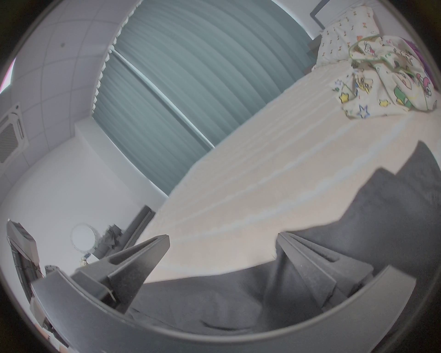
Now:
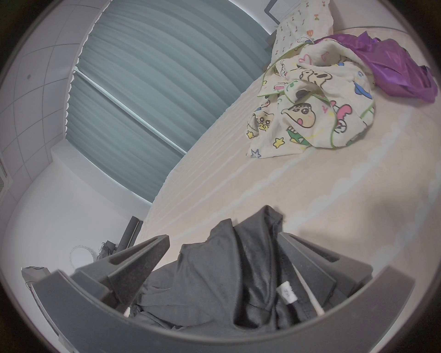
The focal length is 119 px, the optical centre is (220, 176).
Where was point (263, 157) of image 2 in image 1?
[371, 116]
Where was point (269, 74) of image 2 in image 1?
[352, 51]
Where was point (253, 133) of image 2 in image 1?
[349, 95]
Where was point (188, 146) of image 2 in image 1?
[218, 140]
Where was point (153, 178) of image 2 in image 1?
[174, 169]
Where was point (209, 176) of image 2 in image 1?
[278, 148]
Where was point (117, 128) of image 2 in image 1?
[146, 112]
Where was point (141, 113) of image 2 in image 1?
[174, 100]
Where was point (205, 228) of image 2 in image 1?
[313, 203]
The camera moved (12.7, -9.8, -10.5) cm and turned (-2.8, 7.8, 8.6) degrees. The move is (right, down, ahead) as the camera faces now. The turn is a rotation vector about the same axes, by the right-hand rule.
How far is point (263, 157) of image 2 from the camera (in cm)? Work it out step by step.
In image 1: (371, 116)
Lens distortion: too large to triangulate
Estimated depth ≈ 21.5 cm
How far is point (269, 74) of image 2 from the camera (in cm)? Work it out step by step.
In image 1: (352, 51)
Lens distortion: too large to triangulate
Estimated depth ≈ 20.2 cm
